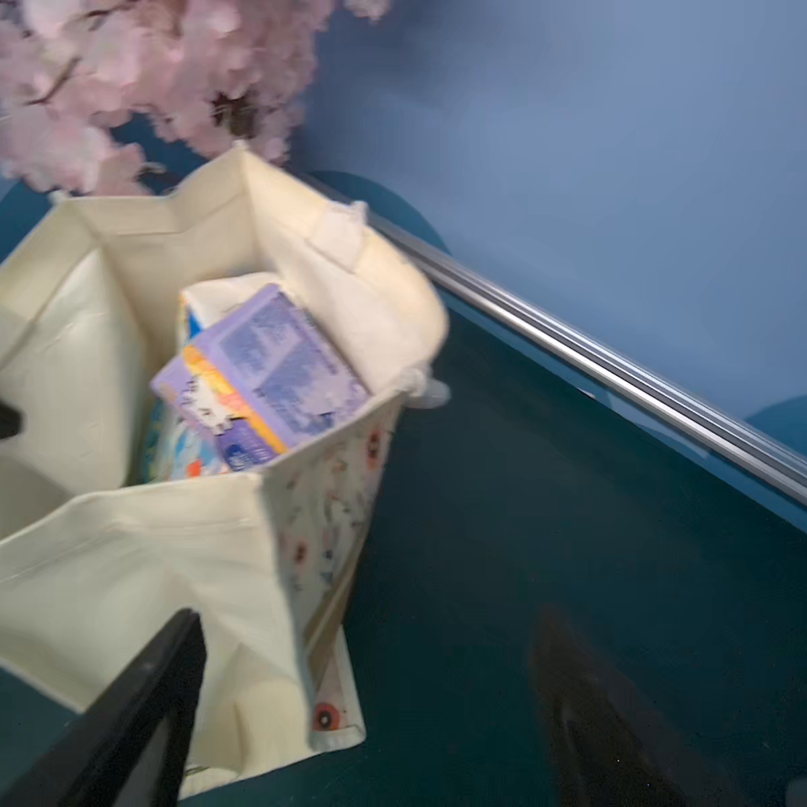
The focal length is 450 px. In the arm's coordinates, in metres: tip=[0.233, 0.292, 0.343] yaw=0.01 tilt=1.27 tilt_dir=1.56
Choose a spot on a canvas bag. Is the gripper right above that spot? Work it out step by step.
Canvas bag: pixel (0, 547)
Where the gripper would land: below the picture
Error right in the picture ≈ -0.145 m
Error up in the picture ≈ 0.058 m
Picture right, in the arm's axes = (cos(yaw), sin(yaw)) = (cos(0.01), sin(0.01)) = (1.000, 0.010)
Picture up, in the arm's axes = (-sin(yaw), cos(yaw)) = (-0.010, 1.000)
Move = error right · picture right + error up · picture up = -0.145 · (1.000, 0.010) + 0.058 · (-0.010, 1.000) = (-0.146, 0.057) m
Goal = tip + move = (0.233, 0.292) + (-0.146, 0.057) = (0.087, 0.349) m
Length of the move = √((-0.146)² + 0.057²) = 0.157 m
Lined up (within 0.02 m)? 0.157 ≥ 0.02, so no
